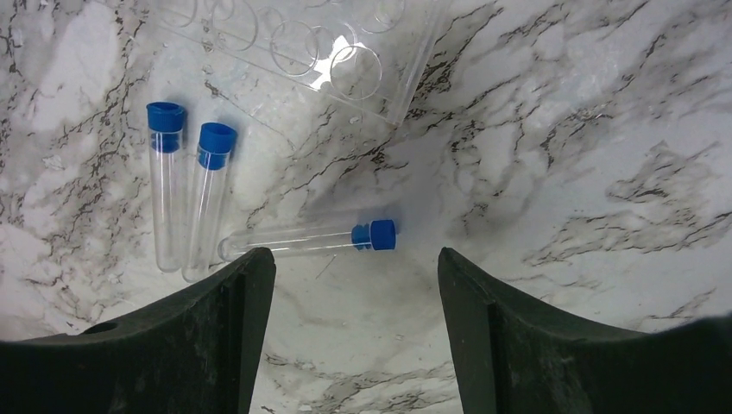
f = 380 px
[request] To pass between the blue cap at (217,140) and the blue-capped tube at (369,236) without going around either, which side of the blue cap at (217,140) should the fingers skim past, left or right?
[reply] right
[request] If I'm facing the camera, should I look to my left or right of the blue cap at (217,140) to find the blue-capped tube?
[reply] left
[request] If pixel rows were numbered from the bottom of the photo upward, which of the blue cap at (217,140) or the blue-capped tube would sit on a higher-numbered row?
[reply] the blue cap
